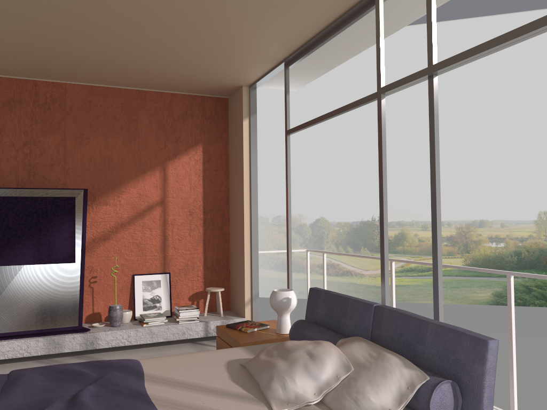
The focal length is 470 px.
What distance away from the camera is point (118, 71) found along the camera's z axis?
530cm

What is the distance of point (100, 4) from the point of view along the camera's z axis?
3671mm

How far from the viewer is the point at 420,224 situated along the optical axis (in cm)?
2145

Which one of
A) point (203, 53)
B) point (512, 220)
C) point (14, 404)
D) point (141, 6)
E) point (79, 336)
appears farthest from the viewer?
point (512, 220)

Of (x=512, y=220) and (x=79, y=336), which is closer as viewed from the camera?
(x=79, y=336)

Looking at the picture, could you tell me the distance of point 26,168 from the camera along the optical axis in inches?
215

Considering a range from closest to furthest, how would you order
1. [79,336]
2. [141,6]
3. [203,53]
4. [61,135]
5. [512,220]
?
1. [141,6]
2. [203,53]
3. [79,336]
4. [61,135]
5. [512,220]

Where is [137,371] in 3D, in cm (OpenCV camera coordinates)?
(-81, 99, 280)

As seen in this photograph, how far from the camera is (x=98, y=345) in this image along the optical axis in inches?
203

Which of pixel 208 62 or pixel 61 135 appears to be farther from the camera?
pixel 61 135

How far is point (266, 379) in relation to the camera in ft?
8.11

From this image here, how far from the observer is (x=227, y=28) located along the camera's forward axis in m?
4.16

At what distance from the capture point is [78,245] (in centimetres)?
525

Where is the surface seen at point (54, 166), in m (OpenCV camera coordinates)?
(-2.57, -0.46, 5.57)

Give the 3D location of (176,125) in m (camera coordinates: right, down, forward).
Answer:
(-1.27, -1.04, 6.15)

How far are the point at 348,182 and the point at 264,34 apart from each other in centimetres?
1848

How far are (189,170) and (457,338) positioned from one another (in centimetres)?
458

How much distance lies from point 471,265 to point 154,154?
18244 mm

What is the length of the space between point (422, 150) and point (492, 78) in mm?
4246

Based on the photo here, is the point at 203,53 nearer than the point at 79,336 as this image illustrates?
Yes

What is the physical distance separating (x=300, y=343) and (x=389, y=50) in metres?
21.5

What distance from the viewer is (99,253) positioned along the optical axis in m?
5.73

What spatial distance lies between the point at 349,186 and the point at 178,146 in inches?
666
